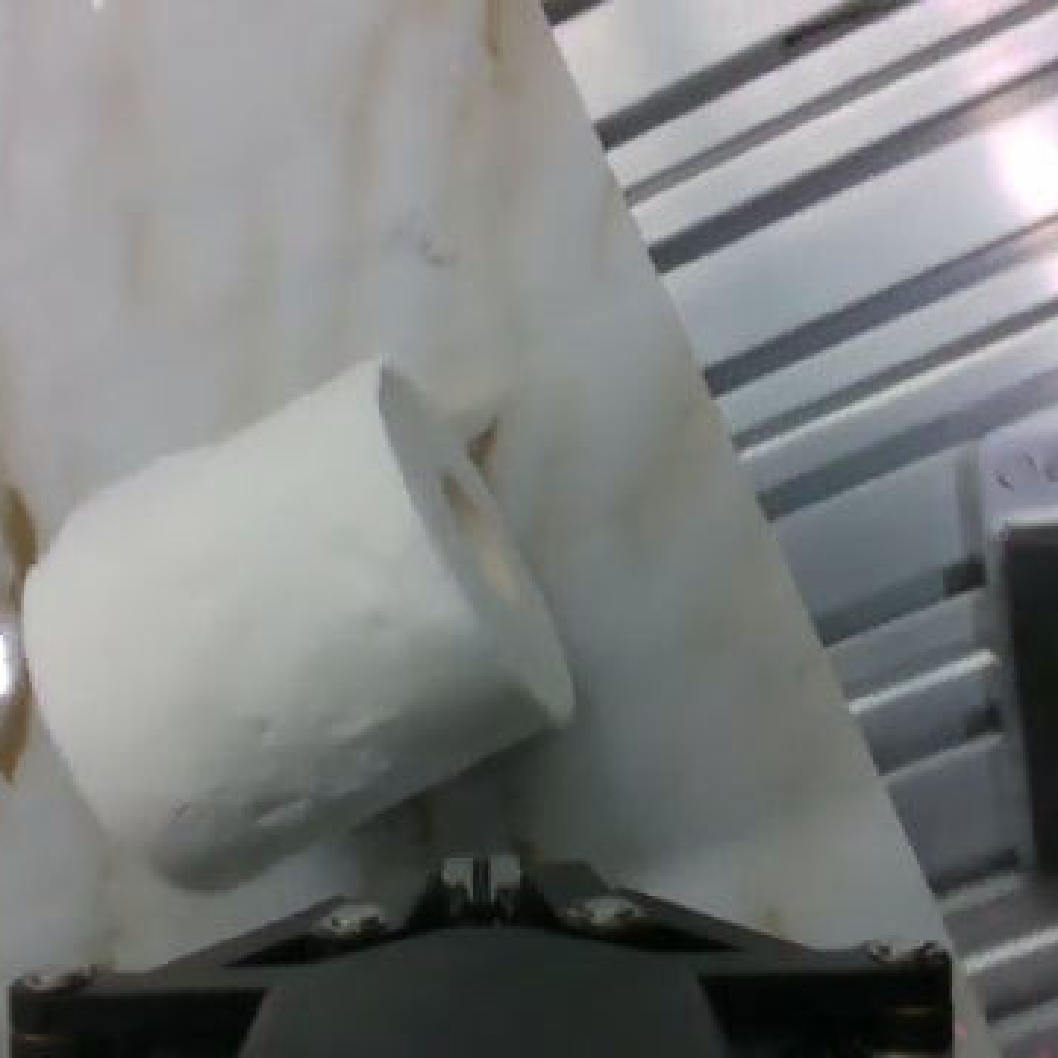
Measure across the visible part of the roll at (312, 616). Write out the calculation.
Physical span ≈ 13.0 cm
Edges: (54, 741), (498, 527)
Span in pixels = √((498 − 54)² + (741 − 527)²) = 493 px
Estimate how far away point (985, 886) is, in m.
0.39
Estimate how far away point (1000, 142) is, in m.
0.38
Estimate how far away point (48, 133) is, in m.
0.42
